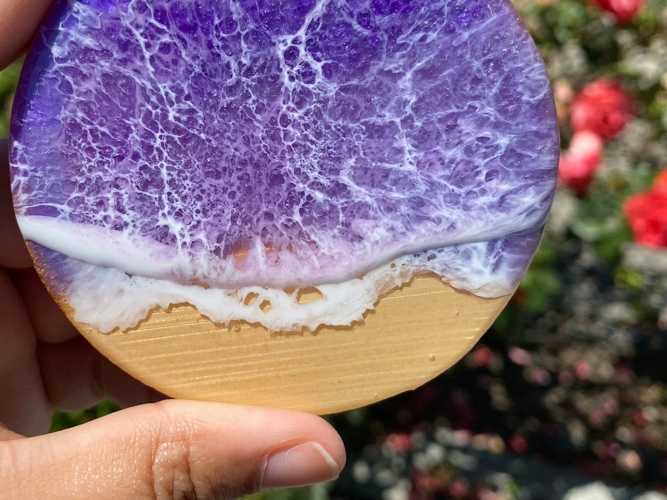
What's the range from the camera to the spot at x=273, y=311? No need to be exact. Approximately 19 centimeters.
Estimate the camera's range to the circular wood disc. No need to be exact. Approximately 19 centimeters.
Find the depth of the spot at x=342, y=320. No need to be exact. Approximately 19 centimeters.
